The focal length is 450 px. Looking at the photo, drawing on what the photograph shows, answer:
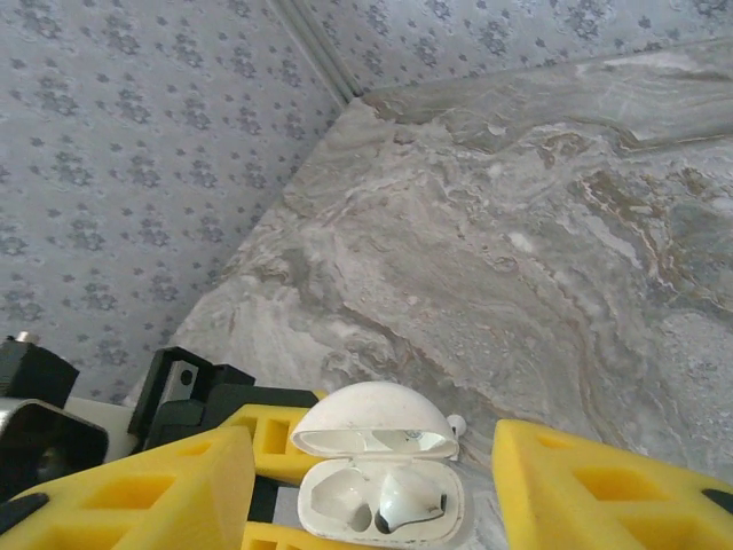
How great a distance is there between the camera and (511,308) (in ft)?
1.22

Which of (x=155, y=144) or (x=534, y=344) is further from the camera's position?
(x=155, y=144)

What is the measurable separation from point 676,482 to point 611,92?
0.49 metres

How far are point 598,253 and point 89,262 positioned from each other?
2.025 feet

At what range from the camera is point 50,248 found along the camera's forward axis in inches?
22.54

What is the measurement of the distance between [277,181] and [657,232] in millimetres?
592

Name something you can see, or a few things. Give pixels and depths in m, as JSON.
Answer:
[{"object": "bench", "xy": [482, 229], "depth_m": 0.441}]

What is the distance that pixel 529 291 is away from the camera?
37.1cm

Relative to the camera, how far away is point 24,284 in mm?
561

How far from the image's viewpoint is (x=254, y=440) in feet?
0.47

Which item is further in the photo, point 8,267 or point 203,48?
point 203,48

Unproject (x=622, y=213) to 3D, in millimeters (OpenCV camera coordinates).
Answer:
(210, -51, 367)

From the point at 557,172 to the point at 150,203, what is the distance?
0.54 m

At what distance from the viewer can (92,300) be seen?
0.62m

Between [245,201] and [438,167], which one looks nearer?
[438,167]

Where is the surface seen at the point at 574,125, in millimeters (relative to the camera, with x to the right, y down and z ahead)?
(212, -154, 457)

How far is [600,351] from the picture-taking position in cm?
31.3

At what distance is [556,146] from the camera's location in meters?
0.45
